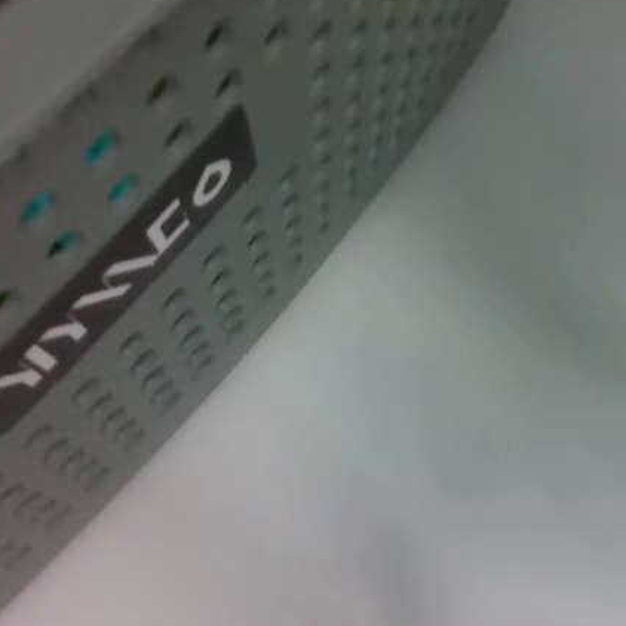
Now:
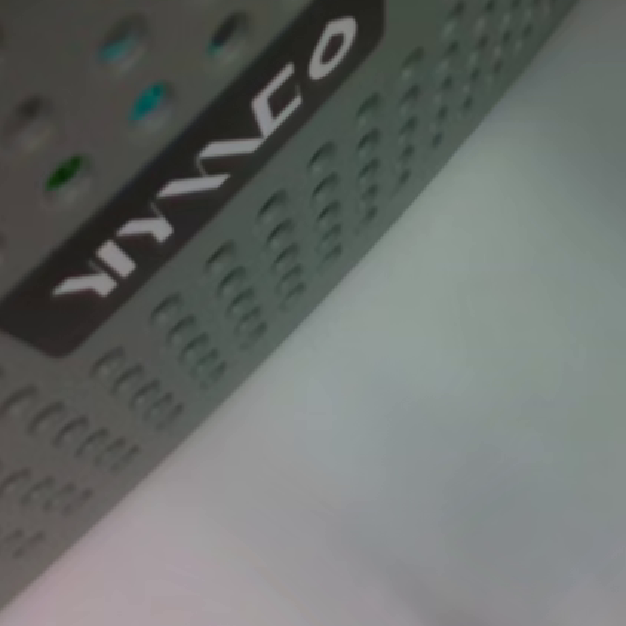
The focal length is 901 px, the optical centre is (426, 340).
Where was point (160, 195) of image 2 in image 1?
[75, 306]
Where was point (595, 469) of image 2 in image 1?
[480, 502]
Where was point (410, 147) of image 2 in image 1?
[298, 237]
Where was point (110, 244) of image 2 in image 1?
[35, 347]
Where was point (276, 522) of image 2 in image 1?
[198, 567]
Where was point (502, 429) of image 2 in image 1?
[398, 472]
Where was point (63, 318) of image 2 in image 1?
out of view
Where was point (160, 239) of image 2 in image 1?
[77, 338]
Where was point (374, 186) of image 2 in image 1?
[269, 271]
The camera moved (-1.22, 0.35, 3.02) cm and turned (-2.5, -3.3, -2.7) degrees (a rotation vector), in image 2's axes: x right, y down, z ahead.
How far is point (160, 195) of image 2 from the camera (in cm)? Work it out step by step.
In image 1: (75, 306)
Lens distortion: small
Without the rotation = (75, 306) rotated by (2.5, 3.3, 2.7) degrees = (135, 253)
Shift in y = 253 - 195 = 58 px
Pixels from centre = 253 - 340 = -87 px
Depth = (focal length × move down - pixels from centre × move ahead) / shift = (901 × 0.35 - (-87) × 3.02) / 58 = (315.35 - (-262.74)) / 58 = 578.09 / 58 = 10.0 cm
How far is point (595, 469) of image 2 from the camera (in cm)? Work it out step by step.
In image 1: (480, 502)
Lens distortion: small
Without the rotation = (480, 502) rotated by (2.5, 3.3, 2.7) degrees = (525, 466)
Shift in x = 525 - 595 = -70 px
Pixels from centre = 525 - 426 = 99 px
Depth = (focal length × move right - pixels from centre × move ahead) / shift = (901 × (-1.22) - 99 × 3.02) / (-70) = (-1099.22 - 298.98) / (-70) = -1398.2 / (-70) = 20.0 cm
